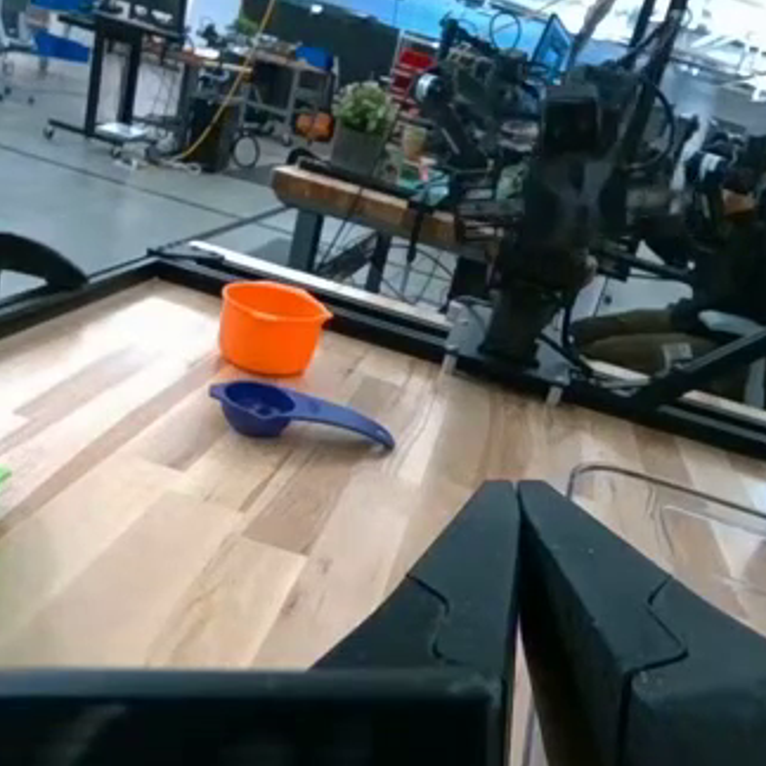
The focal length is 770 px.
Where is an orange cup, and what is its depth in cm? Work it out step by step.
Pixel: (275, 317)
Edges: (219, 323), (321, 333)
Span in pixels = √((321 − 219)² + (333 − 323)²) = 102 px
Actual span ≈ 8.1 cm
Depth = focal length × actual span ÷ span in pixels = 770 × 8.1 ÷ 102 = 61.1 cm
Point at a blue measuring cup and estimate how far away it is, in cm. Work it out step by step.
Pixel: (265, 405)
Edges: (224, 406), (372, 419)
Span in pixels = √((372 − 224)² + (419 − 406)²) = 149 px
Actual span ≈ 10.6 cm
Depth = focal length × actual span ÷ span in pixels = 770 × 10.6 ÷ 149 = 54.8 cm
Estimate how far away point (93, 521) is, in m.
0.39
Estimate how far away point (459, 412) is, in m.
0.67
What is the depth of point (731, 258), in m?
2.02
